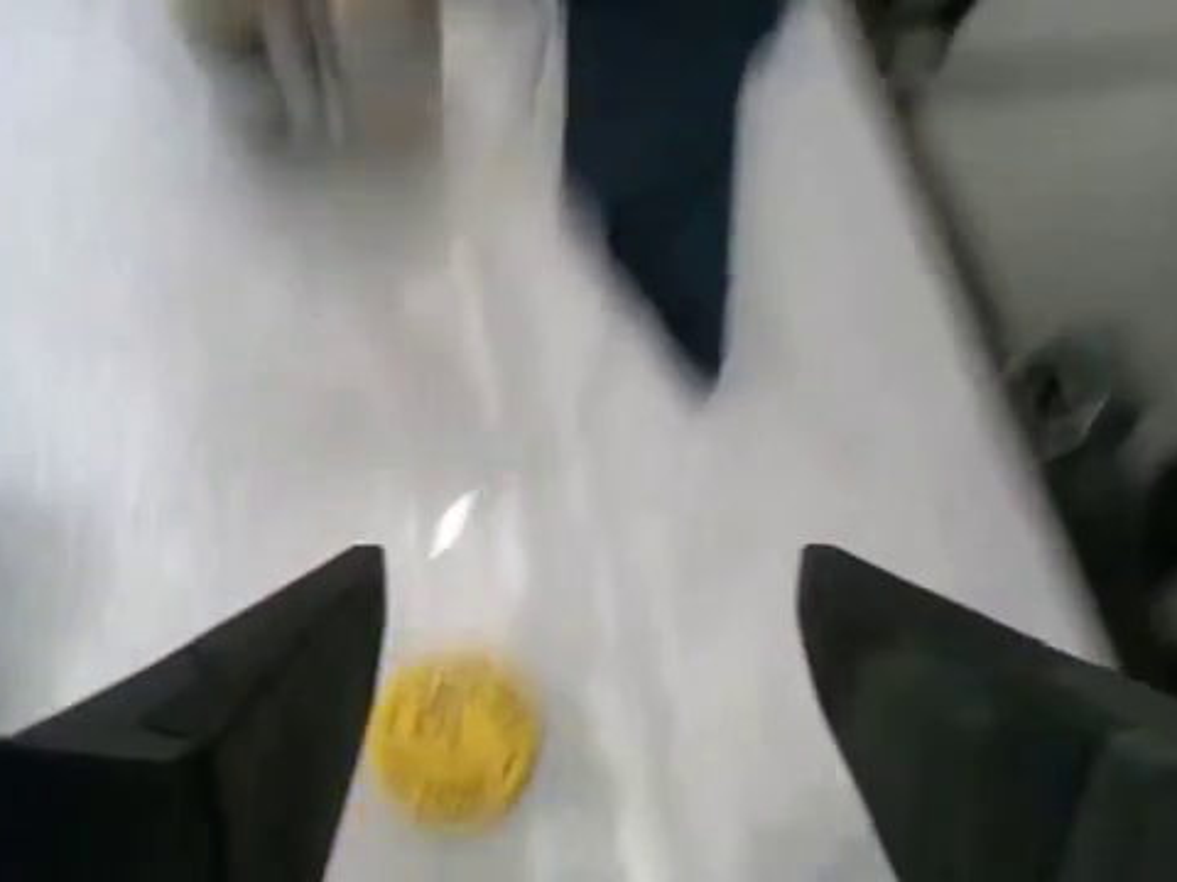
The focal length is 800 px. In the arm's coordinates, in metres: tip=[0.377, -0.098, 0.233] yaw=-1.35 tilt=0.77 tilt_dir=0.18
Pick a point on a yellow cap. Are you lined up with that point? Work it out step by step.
Yellow cap: pixel (452, 731)
Where the gripper would land, going straight down: (532, 732)
Offset right in the picture ≈ -0.027 m
Offset up in the picture ≈ -0.008 m
Picture right, in the arm's axes = (cos(yaw), sin(yaw)) = (cos(-1.35), sin(-1.35)) = (0.219, -0.976)
Picture up, in the arm's axes = (-sin(yaw), cos(yaw)) = (0.976, 0.219)
Move = offset right × picture right + offset up × picture up = -0.027 × (0.219, -0.976) + (-0.008) × (0.976, 0.219) = (-0.014, 0.025) m
Target = tip + move = (0.377, -0.098) + (-0.014, 0.025) = (0.363, -0.073) m
Distance to move = √((-0.014)² + 0.025²) = 0.029 m
Lined up (within 0.02 m)? 0.029 ≥ 0.02, so no
